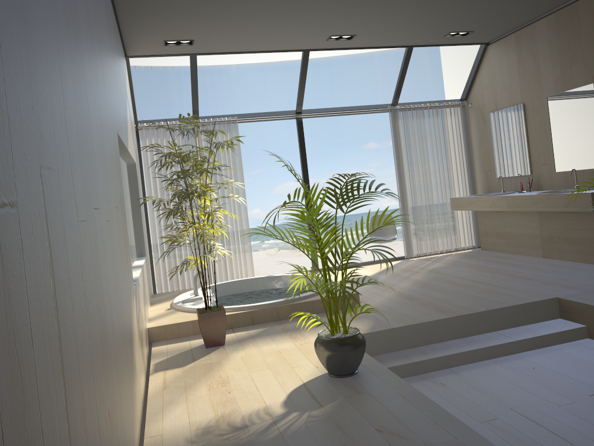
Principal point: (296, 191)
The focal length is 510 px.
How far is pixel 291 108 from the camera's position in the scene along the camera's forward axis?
17.2 m

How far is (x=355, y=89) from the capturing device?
56.8 ft

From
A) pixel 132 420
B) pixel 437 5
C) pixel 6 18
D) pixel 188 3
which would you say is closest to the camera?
pixel 6 18

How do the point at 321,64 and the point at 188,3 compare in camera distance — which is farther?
the point at 321,64

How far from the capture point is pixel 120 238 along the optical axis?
8.60ft

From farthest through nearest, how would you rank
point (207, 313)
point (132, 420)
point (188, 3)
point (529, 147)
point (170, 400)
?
point (529, 147), point (188, 3), point (207, 313), point (170, 400), point (132, 420)

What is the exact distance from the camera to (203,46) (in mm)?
5545

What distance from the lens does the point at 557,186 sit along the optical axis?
5837 mm

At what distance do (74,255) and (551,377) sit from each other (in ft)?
10.1

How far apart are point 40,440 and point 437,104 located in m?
6.98

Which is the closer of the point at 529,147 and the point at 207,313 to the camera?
the point at 207,313

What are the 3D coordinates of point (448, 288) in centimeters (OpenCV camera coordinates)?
(146, 92, 493)

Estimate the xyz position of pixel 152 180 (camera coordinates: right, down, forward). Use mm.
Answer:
(-1746, -136, 6195)

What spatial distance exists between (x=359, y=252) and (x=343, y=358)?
14.6 meters

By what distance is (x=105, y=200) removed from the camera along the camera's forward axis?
212 cm

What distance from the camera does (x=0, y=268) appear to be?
0.71 meters

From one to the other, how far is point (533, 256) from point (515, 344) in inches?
108

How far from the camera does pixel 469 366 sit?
3.57 meters

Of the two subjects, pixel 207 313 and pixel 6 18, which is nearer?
pixel 6 18

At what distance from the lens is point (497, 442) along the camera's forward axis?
2.53 metres

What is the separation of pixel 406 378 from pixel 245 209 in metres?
3.41

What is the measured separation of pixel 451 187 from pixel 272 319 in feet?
12.7

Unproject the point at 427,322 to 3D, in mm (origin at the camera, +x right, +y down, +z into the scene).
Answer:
(979, 976, 3845)
